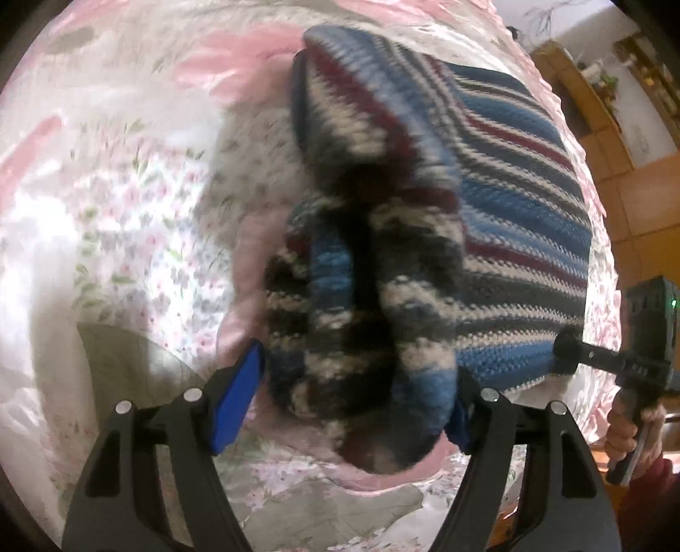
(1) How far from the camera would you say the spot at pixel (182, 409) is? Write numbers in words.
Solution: Sixty-three millimetres.
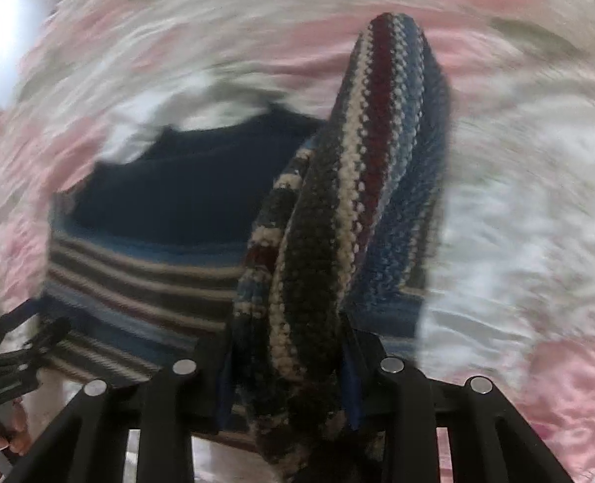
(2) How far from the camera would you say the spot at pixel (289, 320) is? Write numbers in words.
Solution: Ninety-seven millimetres.
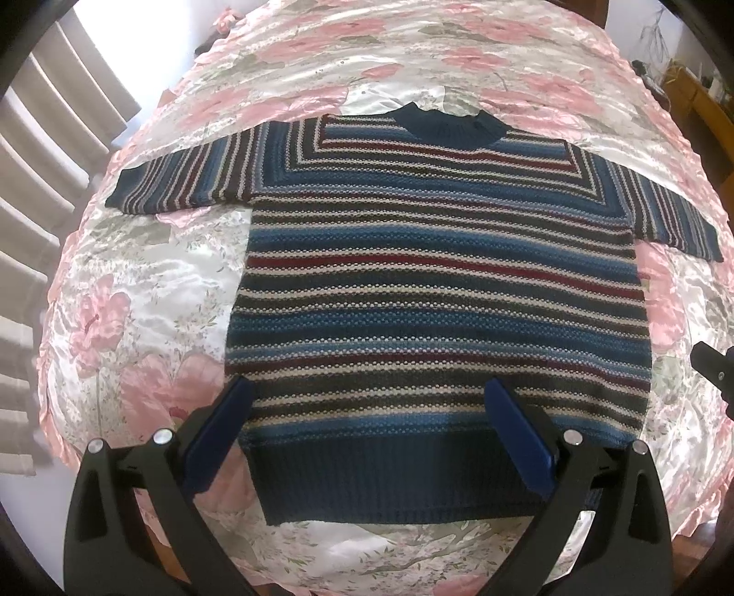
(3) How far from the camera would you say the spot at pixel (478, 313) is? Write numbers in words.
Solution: Two hundred sixty-three millimetres.
